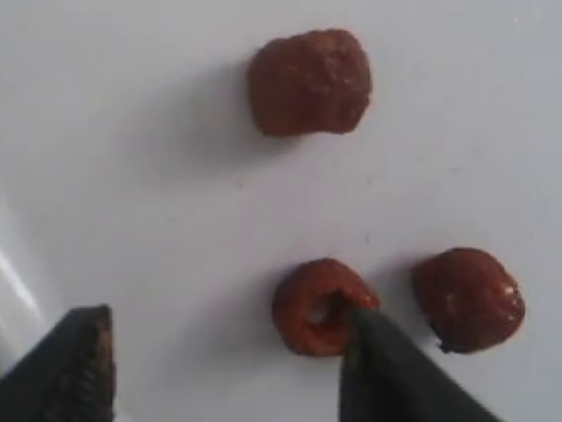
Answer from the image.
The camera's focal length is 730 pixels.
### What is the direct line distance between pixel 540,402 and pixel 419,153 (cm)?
8.0 centimeters

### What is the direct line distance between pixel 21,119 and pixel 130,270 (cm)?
4.5 centimeters

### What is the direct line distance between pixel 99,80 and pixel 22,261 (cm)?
4.8 centimeters

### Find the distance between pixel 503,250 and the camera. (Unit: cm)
20.2 centimeters

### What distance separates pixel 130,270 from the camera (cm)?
18.1 centimeters

